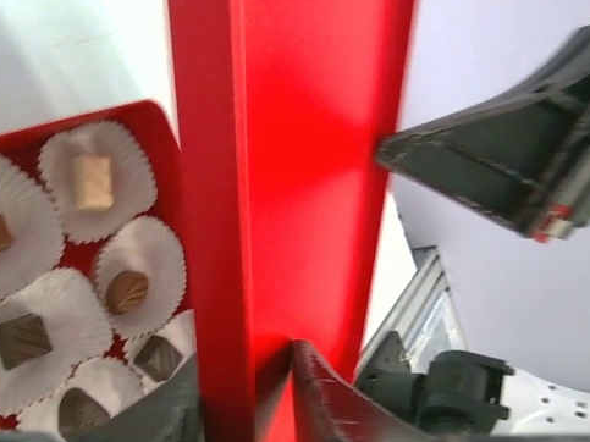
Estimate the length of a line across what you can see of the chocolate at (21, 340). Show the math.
True size ≈ 2.5 cm
Endpoints: (13, 319), (29, 359)
Size in pixels = √((29 − 13)² + (359 − 319)²) = 43 px
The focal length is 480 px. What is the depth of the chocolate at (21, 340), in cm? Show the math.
Depth = focal length × true size / size in pixels = 480 × 2.5 / 43 = 27.9 cm
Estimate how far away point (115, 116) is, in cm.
30.9
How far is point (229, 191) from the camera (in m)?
0.084
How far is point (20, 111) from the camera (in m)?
0.299
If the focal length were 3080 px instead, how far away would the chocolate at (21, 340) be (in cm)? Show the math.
Depth = focal length × true size / size in pixels = 3080 × 2.5 / 43 = 179.1 cm
